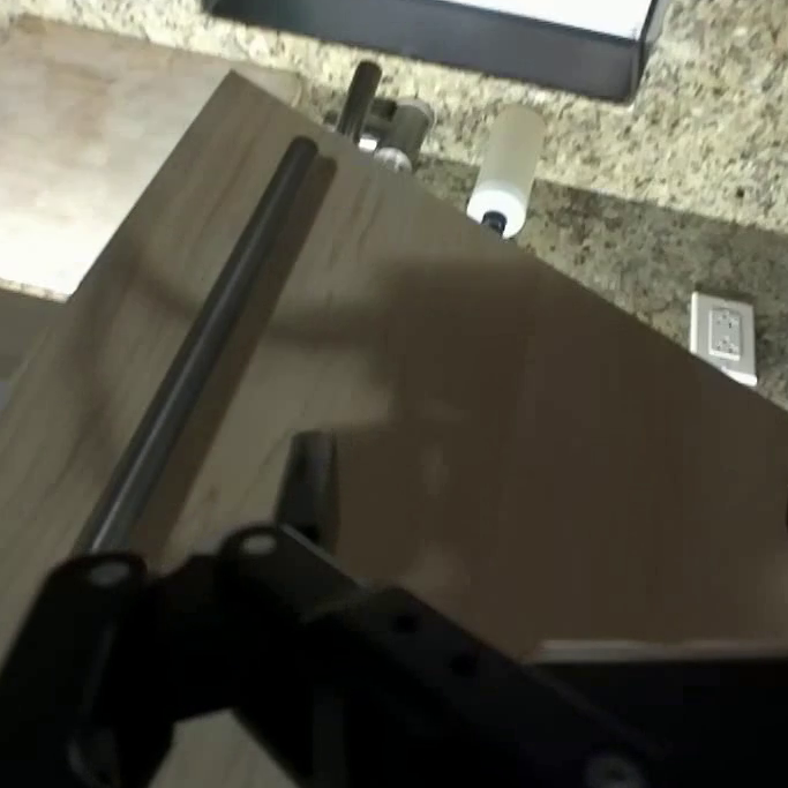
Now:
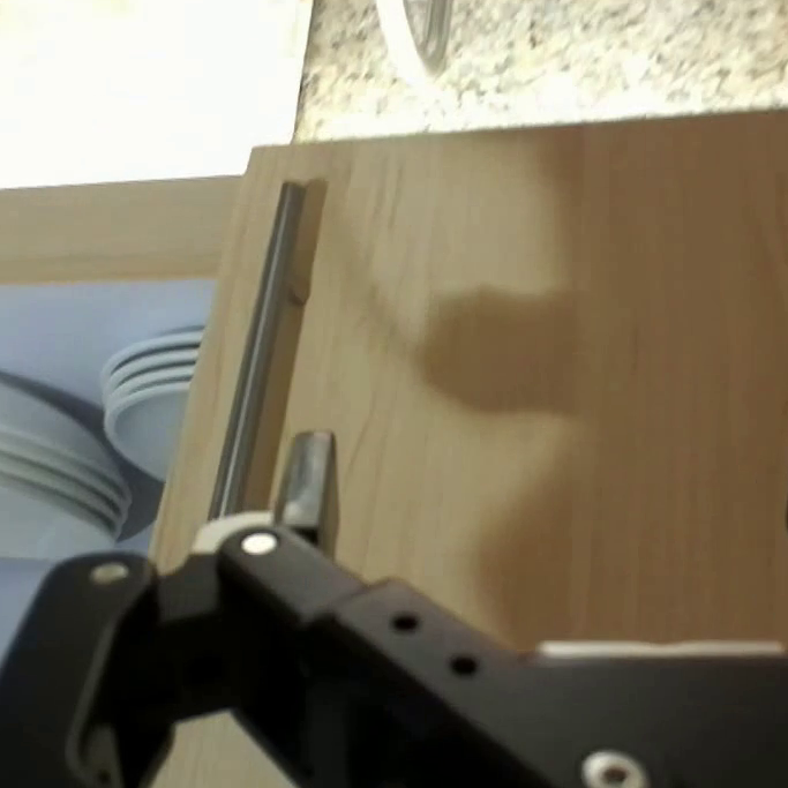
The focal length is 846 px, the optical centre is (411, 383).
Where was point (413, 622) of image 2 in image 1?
on the gripper
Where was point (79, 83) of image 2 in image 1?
[24, 181]
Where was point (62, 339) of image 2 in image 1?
out of view
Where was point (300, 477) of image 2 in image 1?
on the gripper
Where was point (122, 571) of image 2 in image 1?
on the gripper
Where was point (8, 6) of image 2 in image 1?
out of view
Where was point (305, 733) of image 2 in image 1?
on the gripper
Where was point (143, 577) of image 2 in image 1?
on the gripper
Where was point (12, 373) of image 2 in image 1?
out of view
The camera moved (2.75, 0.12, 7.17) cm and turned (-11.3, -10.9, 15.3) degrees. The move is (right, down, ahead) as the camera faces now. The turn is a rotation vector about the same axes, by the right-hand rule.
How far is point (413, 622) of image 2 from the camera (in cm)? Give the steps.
Match in image 1: it moves with the camera, so can't triangulate
Depth by eye ≈ 9.2 cm
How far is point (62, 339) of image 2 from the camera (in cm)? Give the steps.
Match in image 1: out of view, so can't triangulate
Depth by eye ≈ 48.4 cm
